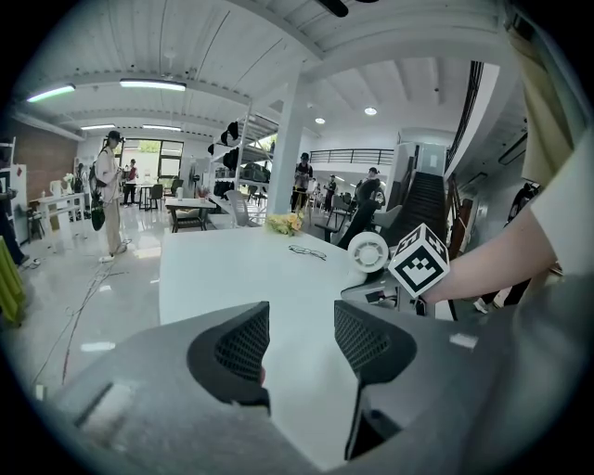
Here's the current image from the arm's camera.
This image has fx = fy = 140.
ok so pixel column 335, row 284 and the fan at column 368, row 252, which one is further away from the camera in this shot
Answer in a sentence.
Of the two, pixel column 335, row 284 and the fan at column 368, row 252, the farther is pixel column 335, row 284.
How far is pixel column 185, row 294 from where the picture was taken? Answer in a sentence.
The distance between the camera and pixel column 185, row 294 comes out to 20.9 cm.
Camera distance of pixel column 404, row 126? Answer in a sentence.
In this image, the depth of pixel column 404, row 126 is roughly 436.9 cm.
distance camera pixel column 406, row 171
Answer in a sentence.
From the look of it, pixel column 406, row 171 is 322.3 cm from the camera.
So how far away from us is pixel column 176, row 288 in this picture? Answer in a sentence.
From the look of it, pixel column 176, row 288 is 21.3 cm from the camera.
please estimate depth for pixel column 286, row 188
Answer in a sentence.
From where the picture was taken, pixel column 286, row 188 is about 178.9 cm away.
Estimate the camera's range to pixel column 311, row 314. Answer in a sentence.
Pixel column 311, row 314 is at a depth of 23.8 cm.
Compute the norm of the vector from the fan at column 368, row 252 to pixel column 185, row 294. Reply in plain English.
Straight-line distance, the fan at column 368, row 252 to pixel column 185, row 294: 34.7 cm.
